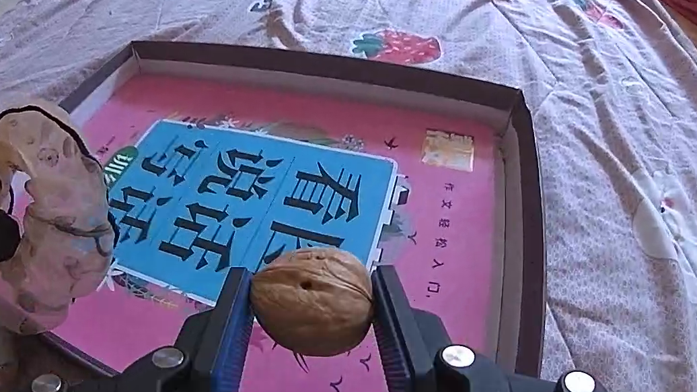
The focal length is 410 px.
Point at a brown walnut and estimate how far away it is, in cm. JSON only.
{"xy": [311, 300], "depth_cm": 10.0}
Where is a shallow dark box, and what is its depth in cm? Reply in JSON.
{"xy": [524, 185], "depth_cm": 19.7}
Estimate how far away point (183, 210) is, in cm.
21.7
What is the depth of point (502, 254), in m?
0.184
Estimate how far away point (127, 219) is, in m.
0.216
